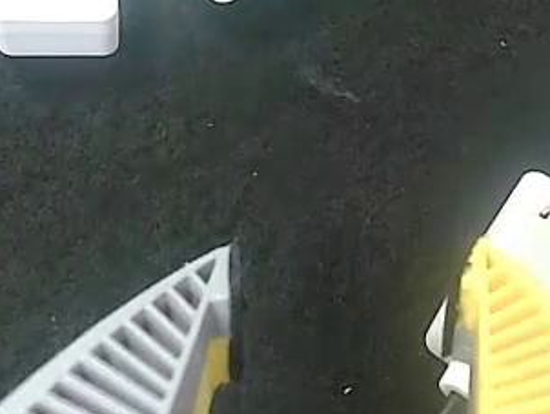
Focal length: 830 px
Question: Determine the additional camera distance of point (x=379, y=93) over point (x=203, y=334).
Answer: 108 mm.

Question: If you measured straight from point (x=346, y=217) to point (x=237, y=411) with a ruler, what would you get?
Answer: 54 mm.

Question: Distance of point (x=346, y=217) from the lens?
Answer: 208 mm.

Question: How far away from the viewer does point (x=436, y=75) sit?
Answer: 230 mm.

